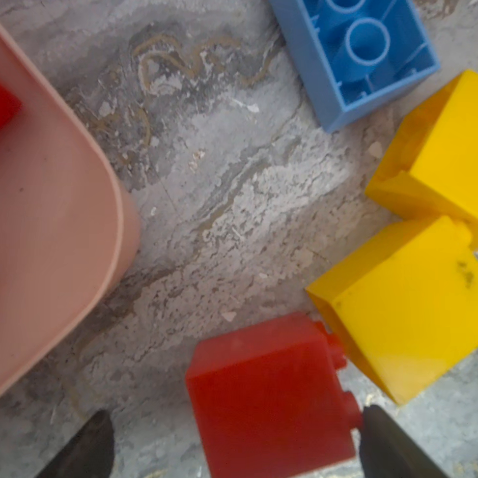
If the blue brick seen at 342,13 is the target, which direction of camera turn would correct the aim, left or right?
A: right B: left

A

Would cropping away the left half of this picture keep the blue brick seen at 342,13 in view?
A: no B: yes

B

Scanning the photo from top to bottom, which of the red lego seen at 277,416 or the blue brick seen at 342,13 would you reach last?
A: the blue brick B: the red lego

B

